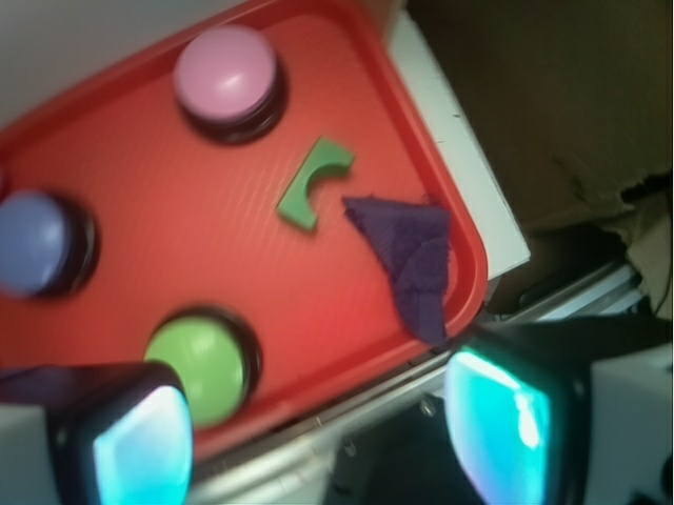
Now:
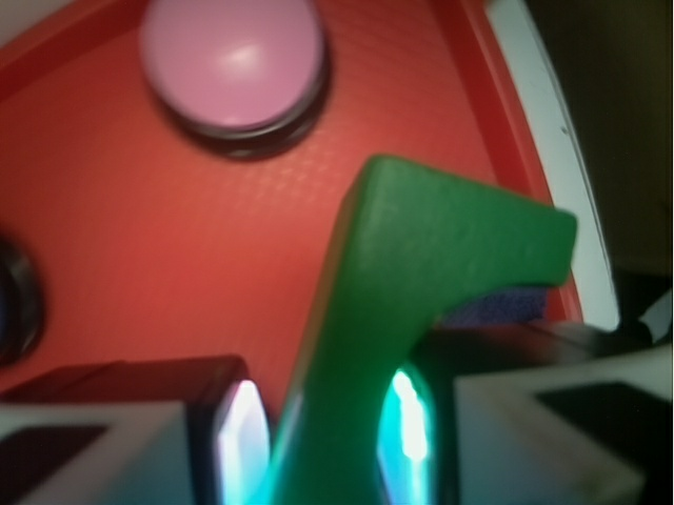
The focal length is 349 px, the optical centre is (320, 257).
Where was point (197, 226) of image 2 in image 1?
[204, 188]
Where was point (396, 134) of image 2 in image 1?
[332, 124]
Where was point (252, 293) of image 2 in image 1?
[239, 231]
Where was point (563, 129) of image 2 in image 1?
[456, 115]
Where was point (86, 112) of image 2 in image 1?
[139, 121]
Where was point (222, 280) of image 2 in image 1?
[220, 223]
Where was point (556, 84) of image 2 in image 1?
[446, 86]
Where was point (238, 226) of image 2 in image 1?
[231, 187]
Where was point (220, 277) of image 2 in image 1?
[218, 221]
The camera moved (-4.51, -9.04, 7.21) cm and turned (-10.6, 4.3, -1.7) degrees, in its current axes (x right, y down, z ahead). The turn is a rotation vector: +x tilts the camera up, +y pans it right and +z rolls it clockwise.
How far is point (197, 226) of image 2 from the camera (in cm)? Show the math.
Match in image 1: (204, 188)
Lens distortion: small
Without the rotation = (204, 188) rotated by (10.6, -4.3, 1.7) degrees = (170, 110)
Disparity in y = 110 - 226 = -116 px
Pixels from centre = 110 - 257 = -147 px
Depth = (focal length * move down - pixels from centre * move ahead) / disparity = (349 * (-9.04) - (-147) * 7.21) / (-116) = (-3154.96 - (-1059.87)) / (-116) = -2095.09 / (-116) = 18.1 cm
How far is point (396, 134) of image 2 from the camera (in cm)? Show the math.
Match in image 1: (332, 124)
Lens distortion: small
Without the rotation = (332, 124) rotated by (10.6, -4.3, 1.7) degrees = (311, 44)
Disparity in y = 44 - 134 = -90 px
Pixels from centre = 44 - 257 = -213 px
Depth = (focal length * move down - pixels from centre * move ahead) / disparity = (349 * (-9.04) - (-213) * 7.21) / (-90) = (-3154.96 - (-1535.73)) / (-90) = -1619.23 / (-90) = 18.0 cm
